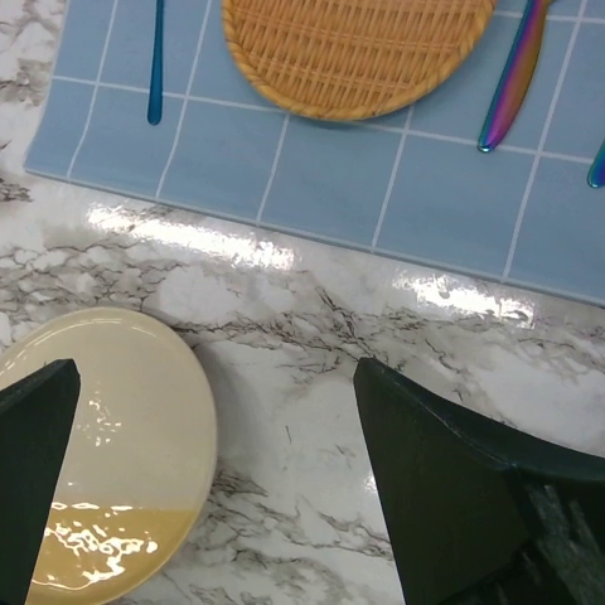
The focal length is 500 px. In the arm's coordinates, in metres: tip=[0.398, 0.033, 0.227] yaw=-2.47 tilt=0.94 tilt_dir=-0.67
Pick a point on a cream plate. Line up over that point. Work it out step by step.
Cream plate: pixel (134, 484)
Where the gripper would land: (315, 342)
Offset right in the image ≈ -0.134 m
Offset up in the image ≈ -0.106 m
Image right, in the arm's axes = (cos(yaw), sin(yaw)) = (cos(-2.47), sin(-2.47)) = (-0.783, -0.622)
Image up, in the arm's axes = (-sin(yaw), cos(yaw)) = (0.622, -0.783)
Move = offset right × image right + offset up × image up = -0.134 × (-0.783, -0.622) + (-0.106) × (0.622, -0.783) = (0.039, 0.166) m
Target = tip + move = (0.398, 0.033) + (0.039, 0.166) = (0.437, 0.199) m
Distance to move = √(0.039² + 0.166²) = 0.171 m
Lined up to begin with (within 0.02 m)? 0.171 ≥ 0.02, so no
